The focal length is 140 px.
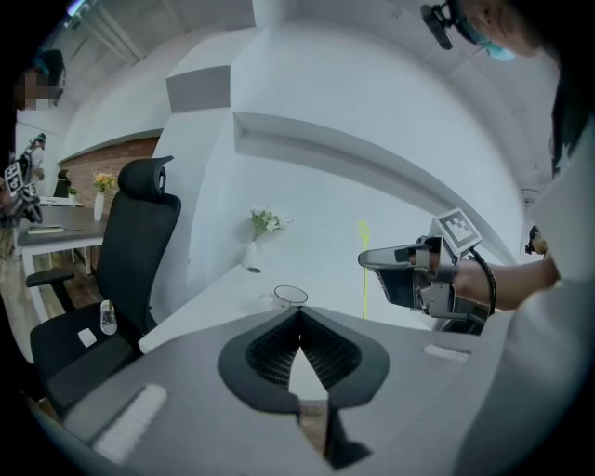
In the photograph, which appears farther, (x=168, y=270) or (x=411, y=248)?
(x=168, y=270)

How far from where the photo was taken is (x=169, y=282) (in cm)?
49.8

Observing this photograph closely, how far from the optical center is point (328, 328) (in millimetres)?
71

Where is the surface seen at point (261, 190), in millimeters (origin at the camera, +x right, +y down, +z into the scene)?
(-183, -241, 683)

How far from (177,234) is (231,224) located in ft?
0.877

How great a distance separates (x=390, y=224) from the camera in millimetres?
732

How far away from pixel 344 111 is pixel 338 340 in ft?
2.707

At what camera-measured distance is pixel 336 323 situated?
77 mm

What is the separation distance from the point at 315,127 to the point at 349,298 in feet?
2.982

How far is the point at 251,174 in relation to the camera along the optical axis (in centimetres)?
67.4

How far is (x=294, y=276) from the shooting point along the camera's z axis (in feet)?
2.359

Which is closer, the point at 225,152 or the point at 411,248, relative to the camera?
the point at 411,248

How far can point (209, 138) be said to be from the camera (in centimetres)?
47.4

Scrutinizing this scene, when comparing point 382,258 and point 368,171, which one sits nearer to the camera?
point 382,258

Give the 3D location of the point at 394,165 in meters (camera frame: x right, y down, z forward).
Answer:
(0.545, -0.402, 0.647)

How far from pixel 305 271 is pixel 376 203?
54.8 centimetres

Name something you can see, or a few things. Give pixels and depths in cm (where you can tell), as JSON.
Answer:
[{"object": "stick", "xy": [364, 294]}, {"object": "cup", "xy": [290, 296], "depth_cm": 29.9}]

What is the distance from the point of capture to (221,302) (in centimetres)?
32.7
